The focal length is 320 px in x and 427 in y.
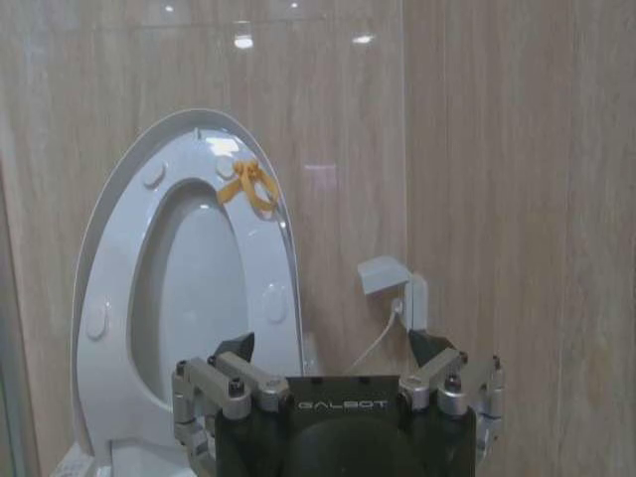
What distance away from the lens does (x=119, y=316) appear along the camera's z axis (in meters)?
0.514

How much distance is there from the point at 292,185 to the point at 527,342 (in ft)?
1.942

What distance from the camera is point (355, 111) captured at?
850 millimetres

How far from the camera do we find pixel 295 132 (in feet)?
2.764

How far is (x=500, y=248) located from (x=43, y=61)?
1087 millimetres

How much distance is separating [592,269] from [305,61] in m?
0.714

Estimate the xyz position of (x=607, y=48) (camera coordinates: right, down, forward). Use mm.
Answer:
(261, -138, 300)

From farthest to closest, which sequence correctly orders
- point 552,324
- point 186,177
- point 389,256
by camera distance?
point 389,256
point 186,177
point 552,324

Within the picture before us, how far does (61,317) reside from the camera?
842mm

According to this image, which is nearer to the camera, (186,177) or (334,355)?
(186,177)

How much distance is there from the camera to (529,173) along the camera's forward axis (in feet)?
1.330

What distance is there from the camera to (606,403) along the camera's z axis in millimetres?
308

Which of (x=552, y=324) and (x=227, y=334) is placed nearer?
(x=552, y=324)

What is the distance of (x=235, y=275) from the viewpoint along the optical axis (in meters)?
0.573

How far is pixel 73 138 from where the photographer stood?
2.689 ft

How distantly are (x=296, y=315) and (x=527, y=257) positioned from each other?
0.328m

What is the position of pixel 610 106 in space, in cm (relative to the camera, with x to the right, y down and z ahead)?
(26.2, -9.7, 29.8)

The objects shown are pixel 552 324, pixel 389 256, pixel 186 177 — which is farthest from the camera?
pixel 389 256

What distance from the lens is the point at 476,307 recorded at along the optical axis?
1.757 feet

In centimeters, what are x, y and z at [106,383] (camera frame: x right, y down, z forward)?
(-34.5, 16.1, 50.6)

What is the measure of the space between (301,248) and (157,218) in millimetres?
384

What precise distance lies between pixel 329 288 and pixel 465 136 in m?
0.449

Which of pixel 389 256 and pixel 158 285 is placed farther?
pixel 389 256
